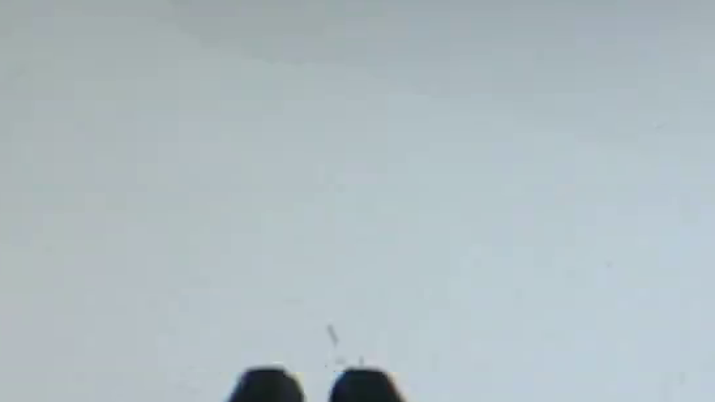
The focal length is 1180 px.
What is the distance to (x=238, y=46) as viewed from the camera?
1.994 feet

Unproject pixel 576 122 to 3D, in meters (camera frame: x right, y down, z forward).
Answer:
(0.101, -0.037, 0.553)

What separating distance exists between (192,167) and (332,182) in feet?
0.199

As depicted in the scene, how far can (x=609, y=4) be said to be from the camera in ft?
2.185

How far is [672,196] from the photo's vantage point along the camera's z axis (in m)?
0.504

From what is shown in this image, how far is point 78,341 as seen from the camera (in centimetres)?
41.0

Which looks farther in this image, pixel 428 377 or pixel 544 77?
pixel 544 77

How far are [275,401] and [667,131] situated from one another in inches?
18.48

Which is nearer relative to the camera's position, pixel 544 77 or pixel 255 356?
pixel 255 356

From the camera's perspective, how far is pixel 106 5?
2.106ft

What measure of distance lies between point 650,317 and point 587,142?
0.404ft

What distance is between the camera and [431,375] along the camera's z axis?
40.4cm

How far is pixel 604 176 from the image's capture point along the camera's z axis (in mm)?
514

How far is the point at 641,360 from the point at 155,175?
0.213 meters

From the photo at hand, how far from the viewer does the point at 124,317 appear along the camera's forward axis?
42.2 cm

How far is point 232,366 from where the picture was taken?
1.322 ft

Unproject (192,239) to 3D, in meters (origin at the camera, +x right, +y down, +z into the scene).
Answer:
(-0.065, 0.015, 0.463)

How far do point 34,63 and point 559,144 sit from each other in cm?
25.8

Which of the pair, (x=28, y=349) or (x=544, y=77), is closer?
(x=28, y=349)

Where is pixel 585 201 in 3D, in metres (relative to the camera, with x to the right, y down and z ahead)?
(0.094, 0.000, 0.497)

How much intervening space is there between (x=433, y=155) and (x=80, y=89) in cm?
17.3
